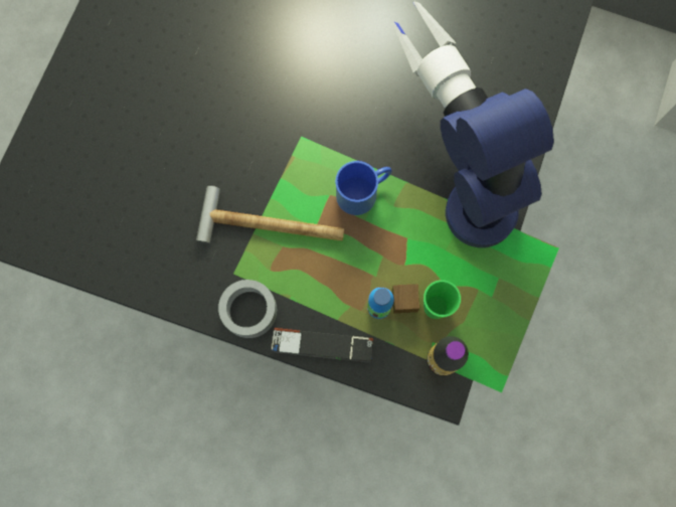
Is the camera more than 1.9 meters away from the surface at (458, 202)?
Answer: no
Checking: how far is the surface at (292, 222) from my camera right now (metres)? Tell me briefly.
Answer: Estimated at 1.52 meters.
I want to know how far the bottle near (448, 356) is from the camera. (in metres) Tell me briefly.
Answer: Looks like 1.32 meters.
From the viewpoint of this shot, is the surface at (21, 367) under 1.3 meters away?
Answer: no
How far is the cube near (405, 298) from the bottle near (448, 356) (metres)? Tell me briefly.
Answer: I'd say 0.18 meters.
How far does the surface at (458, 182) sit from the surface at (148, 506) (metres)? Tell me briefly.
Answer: The distance is about 1.27 meters.
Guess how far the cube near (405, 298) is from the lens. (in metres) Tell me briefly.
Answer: Around 1.46 meters.
